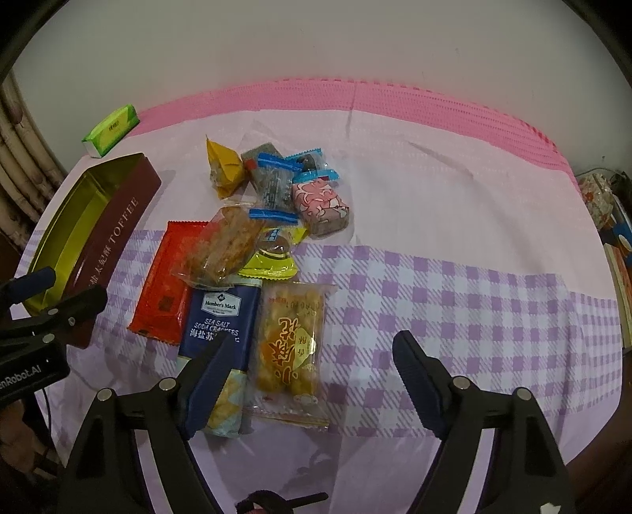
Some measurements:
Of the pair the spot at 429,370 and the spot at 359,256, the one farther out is the spot at 359,256.
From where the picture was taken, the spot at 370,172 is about 25.0 cm away.
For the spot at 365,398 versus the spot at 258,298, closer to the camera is the spot at 365,398.
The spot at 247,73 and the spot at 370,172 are 40.0 cm apart.
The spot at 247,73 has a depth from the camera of 38.8 cm.
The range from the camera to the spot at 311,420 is 14.2 cm.
